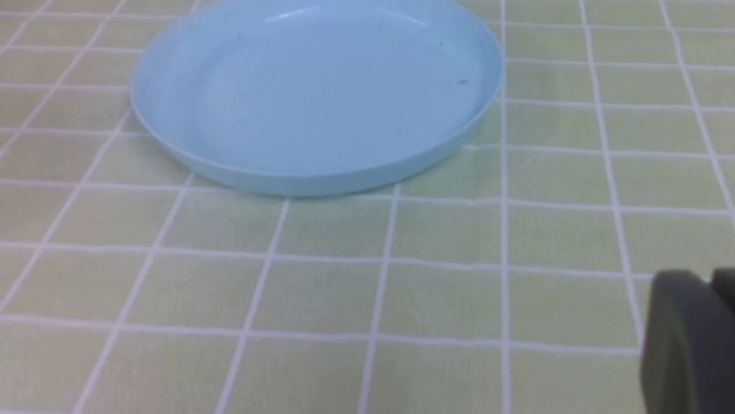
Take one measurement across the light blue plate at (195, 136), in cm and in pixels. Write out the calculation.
Physical span ≈ 18.8 cm
Opposite edges: (132, 88), (497, 88)
Apparent span = 497 - 132 = 365 px
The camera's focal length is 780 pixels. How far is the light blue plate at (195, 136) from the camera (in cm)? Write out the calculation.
Distance from the camera = focal length * physical span / apparent span = 780 * 18.8 / 365 = 40.2 cm
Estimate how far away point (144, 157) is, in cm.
38.7
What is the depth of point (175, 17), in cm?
50.2
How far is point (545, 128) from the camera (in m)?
0.40
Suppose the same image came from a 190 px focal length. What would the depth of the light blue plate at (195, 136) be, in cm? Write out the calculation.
Distance from the camera = focal length * physical span / apparent span = 190 * 18.8 / 365 = 9.8 cm
